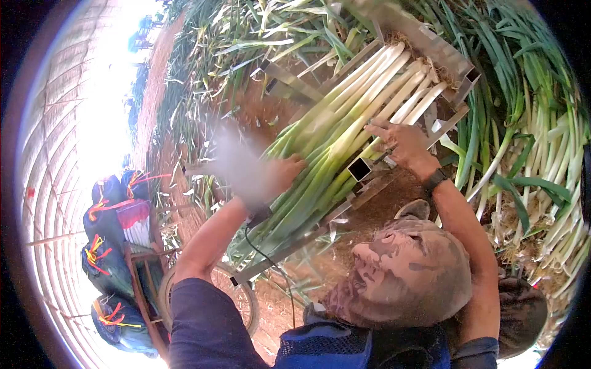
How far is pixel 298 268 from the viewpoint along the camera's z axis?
871 mm

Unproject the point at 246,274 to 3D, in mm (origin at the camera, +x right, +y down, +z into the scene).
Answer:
(-142, 199, 384)

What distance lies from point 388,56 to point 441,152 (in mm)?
363

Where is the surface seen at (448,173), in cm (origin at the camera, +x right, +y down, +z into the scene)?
(48.0, -4.7, 51.9)

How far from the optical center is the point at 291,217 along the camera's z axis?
0.500 metres

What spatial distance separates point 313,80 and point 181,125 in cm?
142.0

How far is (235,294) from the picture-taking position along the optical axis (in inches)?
50.77

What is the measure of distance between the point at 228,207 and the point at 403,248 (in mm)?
323

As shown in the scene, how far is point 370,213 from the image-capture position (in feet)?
2.237

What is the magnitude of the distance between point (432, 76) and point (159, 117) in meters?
2.920

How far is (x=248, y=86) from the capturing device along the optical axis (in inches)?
37.66

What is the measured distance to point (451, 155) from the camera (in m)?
0.513

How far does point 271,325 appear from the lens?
43.85 inches

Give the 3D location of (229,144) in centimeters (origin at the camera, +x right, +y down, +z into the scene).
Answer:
(-48.4, -26.7, 106.8)

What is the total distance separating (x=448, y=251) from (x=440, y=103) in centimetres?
61.7

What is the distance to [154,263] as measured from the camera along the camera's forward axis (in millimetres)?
924

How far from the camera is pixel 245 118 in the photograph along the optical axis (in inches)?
38.75

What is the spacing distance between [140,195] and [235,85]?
3.304ft
